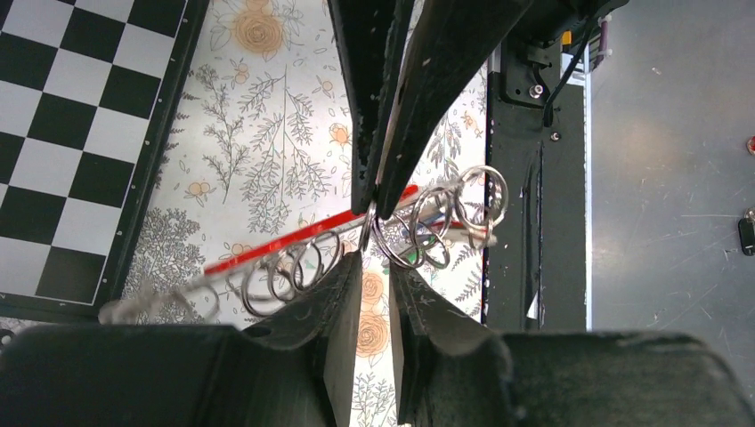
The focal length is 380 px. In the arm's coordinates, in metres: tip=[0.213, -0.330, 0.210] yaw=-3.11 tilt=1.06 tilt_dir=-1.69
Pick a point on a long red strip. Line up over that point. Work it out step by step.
Long red strip: at (295, 238)
Spot straight below the gripper: (317, 274)
Offset right in the picture ~ -0.020 m
Offset up in the picture ~ 0.030 m
Picture right, in the arm's axes = (cos(yaw), sin(yaw)) = (cos(-3.11), sin(-3.11)) = (-1.000, -0.032)
Picture up, in the arm's axes = (-sin(yaw), cos(yaw)) = (0.032, -1.000)
Move = offset right * picture right + offset up * picture up = -0.020 * (-1.000, -0.032) + 0.030 * (0.032, -1.000) = (0.021, -0.029) m
Goal = tip + move = (0.213, -0.330) + (0.021, -0.029) = (0.234, -0.359) m
Distance to move = sqrt(0.021**2 + (-0.029)**2) = 0.036 m
Already lined up (within 0.02 m)? 0.036 >= 0.02, so no
